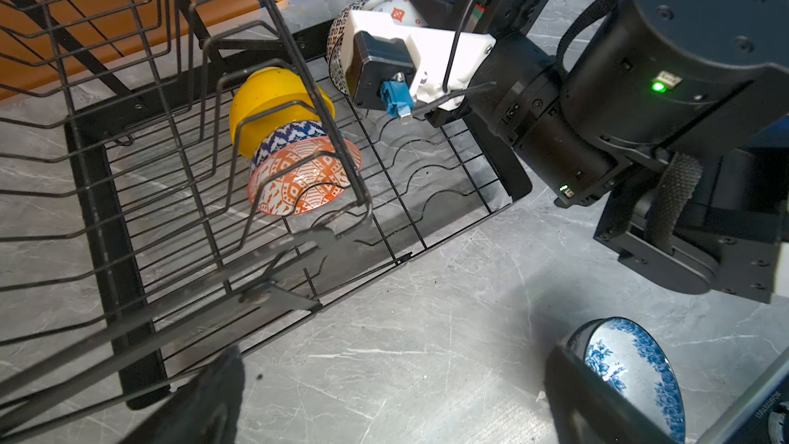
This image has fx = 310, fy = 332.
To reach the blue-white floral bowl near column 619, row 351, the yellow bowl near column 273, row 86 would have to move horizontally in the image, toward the right.
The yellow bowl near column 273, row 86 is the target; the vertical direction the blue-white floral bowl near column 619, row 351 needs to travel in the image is up.
